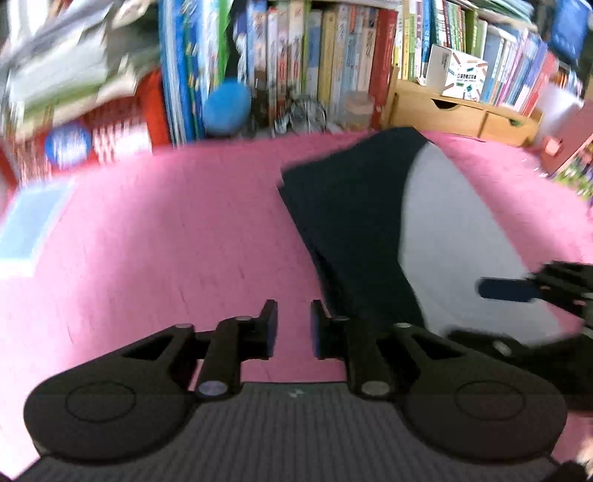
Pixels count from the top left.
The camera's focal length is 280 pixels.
> Camera distance of the wooden drawer box at (463, 111) in centimetres? A rough figure will do.
44
> Next: the light grey panel at (456, 237) or the blue ball at (226, 108), which is closer to the camera?
light grey panel
> Could you tell me how far apart the light grey panel at (456, 237) and the crowded bookshelf at (334, 63) really are in centimetres? A rough figure will do.
33
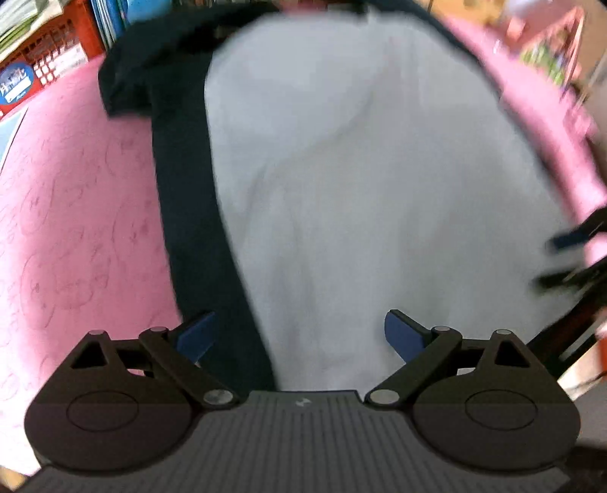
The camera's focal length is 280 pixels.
> Camera distance of point (225, 475) in centimetres? A rough figure will do.
3
> Next: point (485, 398) or point (131, 287), which is closer to the camera?
point (485, 398)
> Could you tell me how far apart point (485, 398) and the pink blanket at (76, 212) really are in centimetres? A rough figure will do.
29
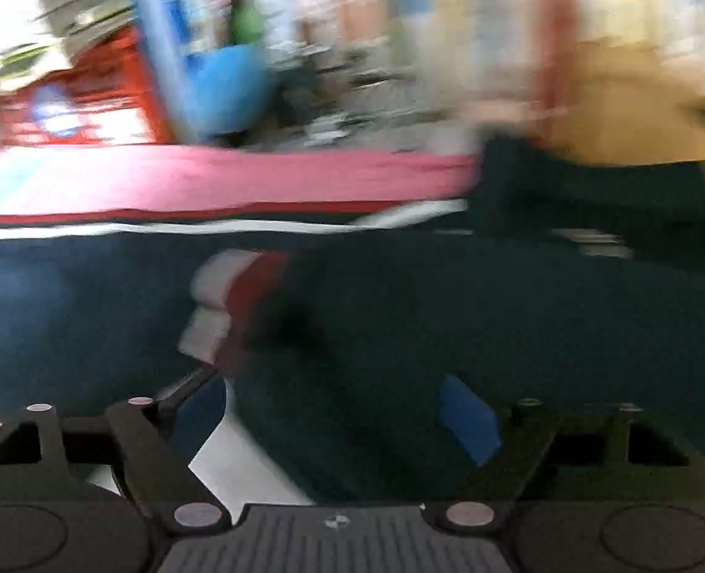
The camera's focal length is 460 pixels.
> Camera distance of the pink sheet at (264, 170) in centimetres? A rough figure will do.
34
> Next: point (101, 33) or point (652, 201), which is closer to the camera?
point (652, 201)
> Could you tell me how far apart the pink sheet at (264, 170) and the tan cardboard box at (636, 108) really are in centimetres? A rough figure will do.
28
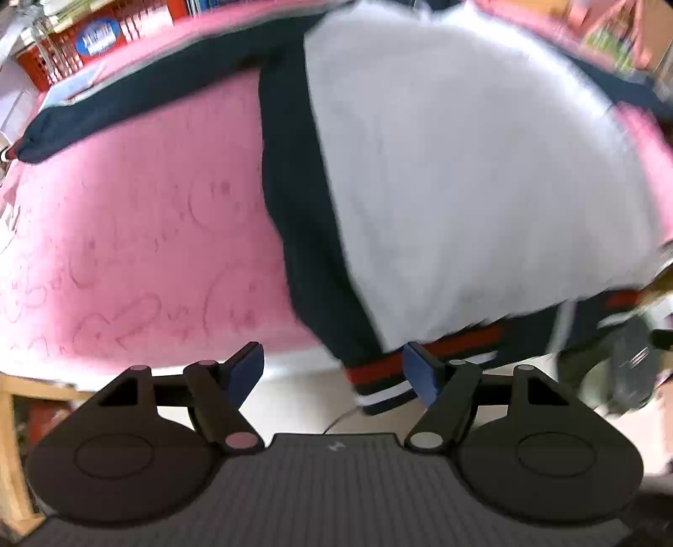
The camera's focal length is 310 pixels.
> Camera distance of the striped hem at (456, 344) in centimetres? A rough figure will do.
18
> Next: the jacket at (463, 168) or point (255, 17), which is closer to the camera?
jacket at (463, 168)
> Could you tell me how far apart the jacket at (463, 168) and point (358, 3) really are in centimetres? A rough figure will do.
35
